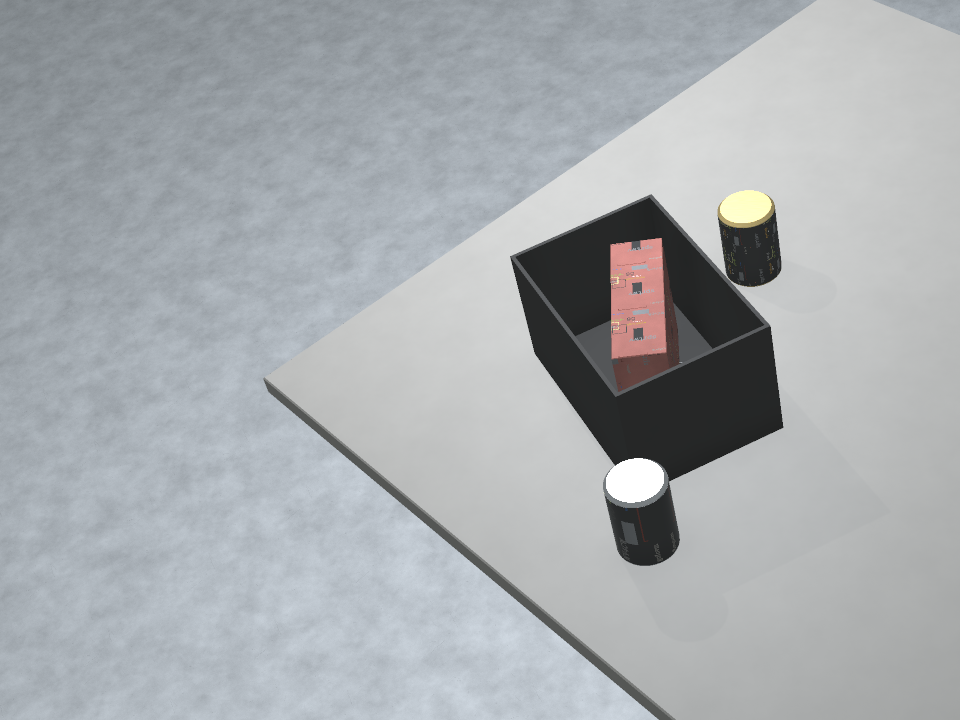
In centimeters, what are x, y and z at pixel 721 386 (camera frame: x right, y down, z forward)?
(28.1, 3.1, 204.2)

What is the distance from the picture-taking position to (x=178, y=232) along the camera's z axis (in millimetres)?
4087

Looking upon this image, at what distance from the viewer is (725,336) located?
2175 mm

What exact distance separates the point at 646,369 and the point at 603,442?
14.1 centimetres

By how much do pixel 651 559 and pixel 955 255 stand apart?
24.56 inches

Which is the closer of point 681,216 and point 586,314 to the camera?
point 586,314

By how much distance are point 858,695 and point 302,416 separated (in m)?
0.856

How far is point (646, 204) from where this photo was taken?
2.232 m

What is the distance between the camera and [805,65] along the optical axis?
2.651m

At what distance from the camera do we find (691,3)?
4.338 metres

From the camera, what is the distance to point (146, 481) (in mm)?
3502

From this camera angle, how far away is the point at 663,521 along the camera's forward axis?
1972 millimetres

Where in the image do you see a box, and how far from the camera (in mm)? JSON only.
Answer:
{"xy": [641, 313], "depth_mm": 2082}

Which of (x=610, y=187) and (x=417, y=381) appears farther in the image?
(x=610, y=187)

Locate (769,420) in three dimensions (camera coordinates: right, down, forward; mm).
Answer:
(348, 73, 2110)

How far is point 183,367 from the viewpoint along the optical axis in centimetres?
373.3

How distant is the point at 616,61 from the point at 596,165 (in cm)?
170.8

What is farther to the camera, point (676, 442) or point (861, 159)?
point (861, 159)
